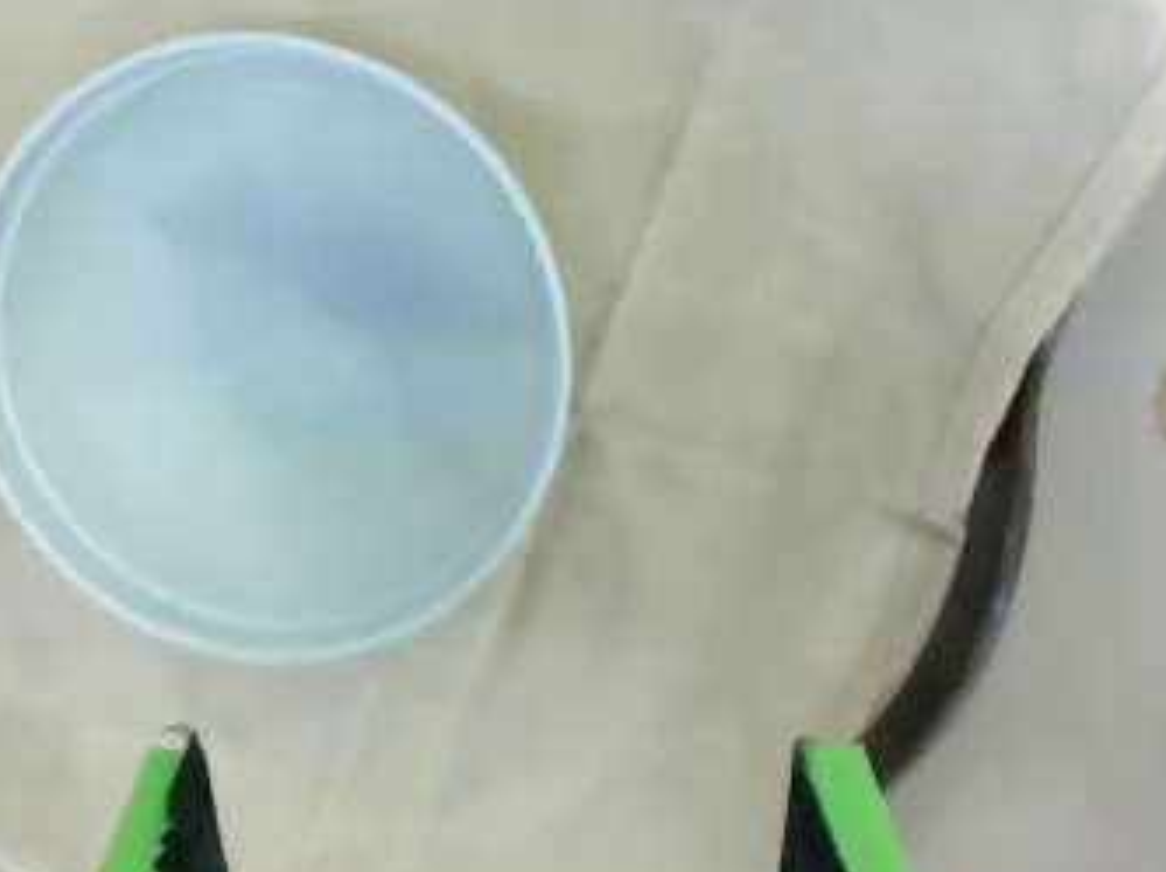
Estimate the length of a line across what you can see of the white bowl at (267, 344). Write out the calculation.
Actual size ≈ 11.6 cm
Edges: (40, 120), (493, 573)
Size in the image = √((493 - 40)² + (573 - 120)²) = 641 px
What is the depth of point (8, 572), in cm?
29.8
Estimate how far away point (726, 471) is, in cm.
26.0
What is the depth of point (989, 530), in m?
0.234
